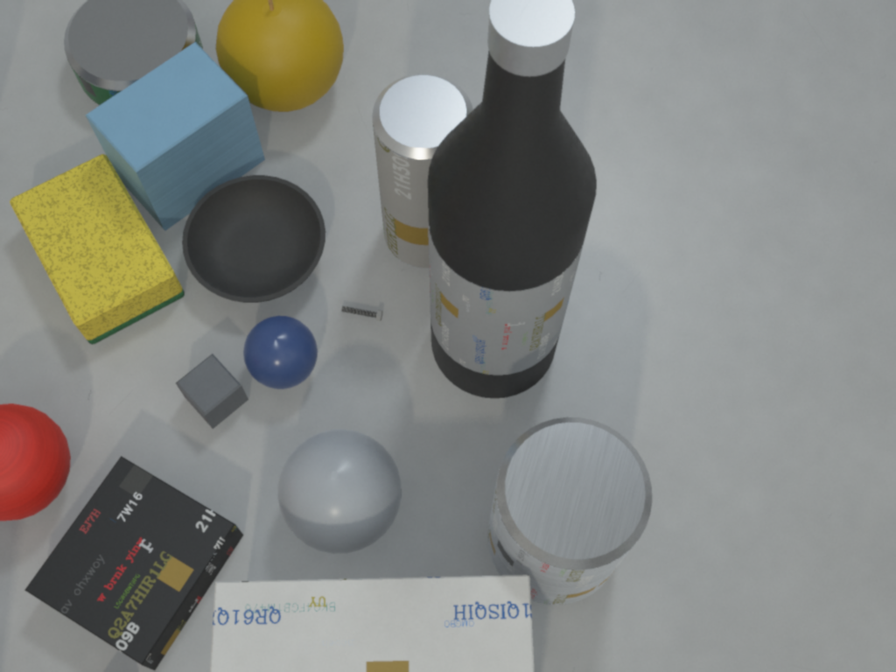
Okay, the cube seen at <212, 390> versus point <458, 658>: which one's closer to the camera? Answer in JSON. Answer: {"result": "point <458, 658>"}
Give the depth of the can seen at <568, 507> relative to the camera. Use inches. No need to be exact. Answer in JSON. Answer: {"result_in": 20}
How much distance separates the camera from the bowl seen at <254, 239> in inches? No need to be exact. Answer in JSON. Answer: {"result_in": 27}
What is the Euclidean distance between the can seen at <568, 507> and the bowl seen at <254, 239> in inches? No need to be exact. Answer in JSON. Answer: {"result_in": 11}
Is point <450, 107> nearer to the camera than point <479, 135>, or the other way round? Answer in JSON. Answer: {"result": "point <479, 135>"}
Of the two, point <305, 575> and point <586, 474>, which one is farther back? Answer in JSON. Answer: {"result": "point <305, 575>"}
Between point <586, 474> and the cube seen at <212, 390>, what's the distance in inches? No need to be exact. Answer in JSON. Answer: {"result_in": 9}
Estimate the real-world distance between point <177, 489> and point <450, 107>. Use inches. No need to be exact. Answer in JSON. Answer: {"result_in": 10}
